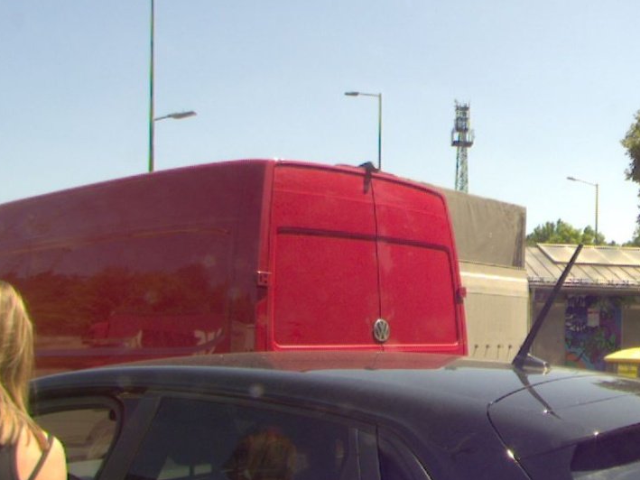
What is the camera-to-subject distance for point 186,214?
224 inches

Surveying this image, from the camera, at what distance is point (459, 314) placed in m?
6.13

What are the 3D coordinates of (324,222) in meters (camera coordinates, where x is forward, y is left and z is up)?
(5.40, -0.04, 0.10)

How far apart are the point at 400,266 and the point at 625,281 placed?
2279 cm

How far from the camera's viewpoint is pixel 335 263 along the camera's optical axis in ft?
17.8

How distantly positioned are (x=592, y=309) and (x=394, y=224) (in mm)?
24108

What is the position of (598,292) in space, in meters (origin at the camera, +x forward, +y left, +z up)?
(26.86, -8.63, -1.50)

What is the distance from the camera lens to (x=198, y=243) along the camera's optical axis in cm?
557

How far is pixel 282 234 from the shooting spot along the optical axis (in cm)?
523

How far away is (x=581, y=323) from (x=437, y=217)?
2362 cm

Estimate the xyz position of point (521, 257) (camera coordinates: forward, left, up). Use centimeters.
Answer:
(935, -214, -16)

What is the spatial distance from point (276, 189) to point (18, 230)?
2.87 m

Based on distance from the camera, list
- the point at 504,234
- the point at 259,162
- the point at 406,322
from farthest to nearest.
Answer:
1. the point at 504,234
2. the point at 406,322
3. the point at 259,162

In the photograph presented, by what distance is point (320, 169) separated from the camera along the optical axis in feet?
18.2

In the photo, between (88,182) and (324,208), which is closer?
(324,208)

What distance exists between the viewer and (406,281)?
5.80 m

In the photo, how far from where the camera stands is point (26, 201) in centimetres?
737

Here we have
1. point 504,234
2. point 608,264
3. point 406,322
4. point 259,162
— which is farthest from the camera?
point 608,264

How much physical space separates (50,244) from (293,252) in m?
2.35

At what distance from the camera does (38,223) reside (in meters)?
7.10

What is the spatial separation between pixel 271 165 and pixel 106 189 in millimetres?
1631

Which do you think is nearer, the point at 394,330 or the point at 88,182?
the point at 394,330

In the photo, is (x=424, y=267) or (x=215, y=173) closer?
(x=215, y=173)
